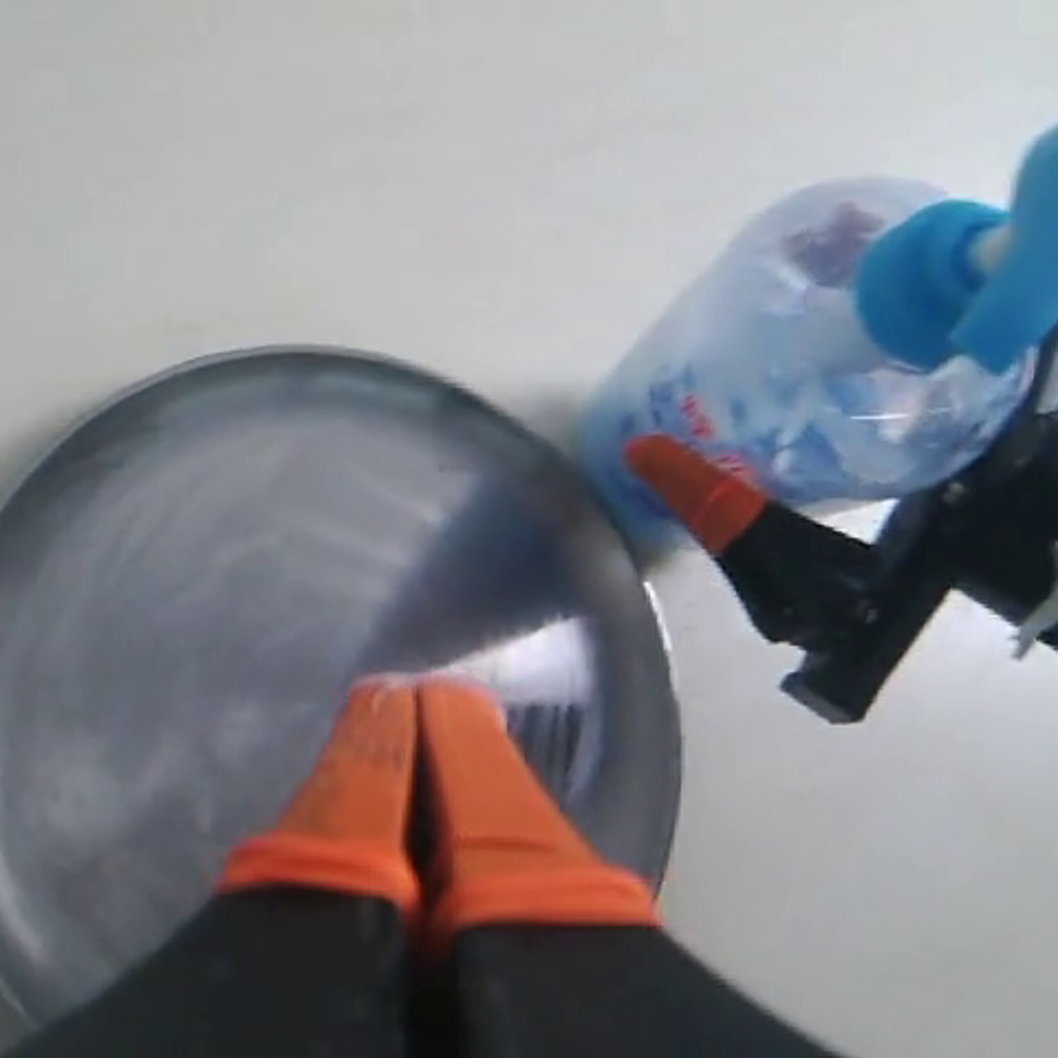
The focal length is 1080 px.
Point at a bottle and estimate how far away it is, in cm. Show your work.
Pixel: (847, 358)
Endpoints: (823, 183), (910, 490)
Size in the image = sqrt((910 - 823)^2 + (490 - 183)^2) = 319 px
Actual size ≈ 8.5 cm
Distance = focal length * actual size / size in the image = 1080 * 8.5 / 319 = 28.8 cm
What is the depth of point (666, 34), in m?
0.56
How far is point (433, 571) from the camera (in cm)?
41.0
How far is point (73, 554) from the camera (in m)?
0.37
